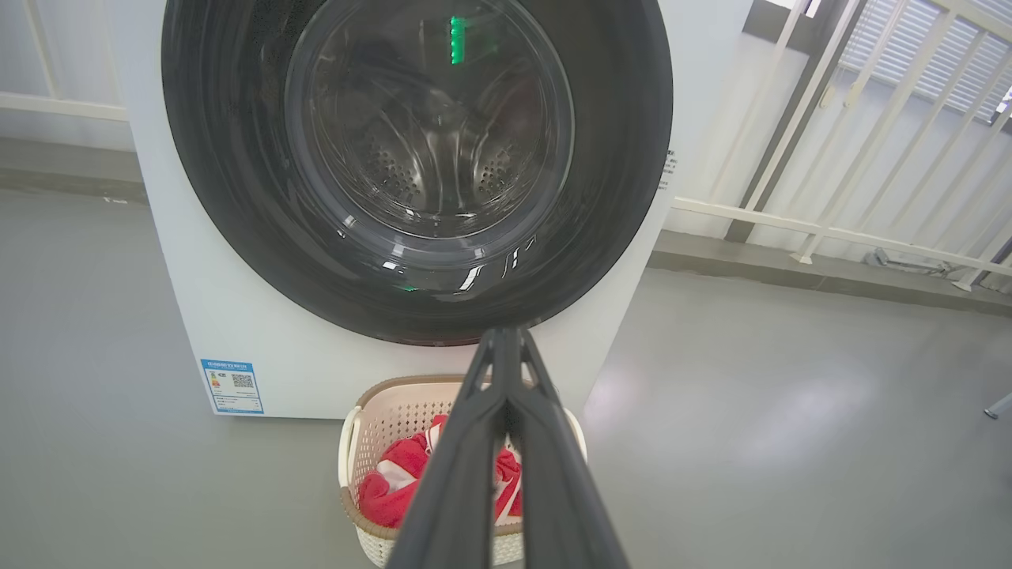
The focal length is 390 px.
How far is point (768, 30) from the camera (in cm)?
119.3
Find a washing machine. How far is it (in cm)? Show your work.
Pixel: (409, 152)
Edge pixels: (152, 209), (666, 209)
Apparent size = 666 - 152 = 514 px
Real size ~ 58.0 cm
Distance = focal length * real size / apparent size = 390 * 58.0 / 514 = 44.0 cm
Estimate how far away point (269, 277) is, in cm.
41.8
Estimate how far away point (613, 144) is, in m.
0.388
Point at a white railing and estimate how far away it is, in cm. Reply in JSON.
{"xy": [926, 214], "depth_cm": 159.9}
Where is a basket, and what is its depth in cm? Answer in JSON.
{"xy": [398, 405], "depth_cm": 54.1}
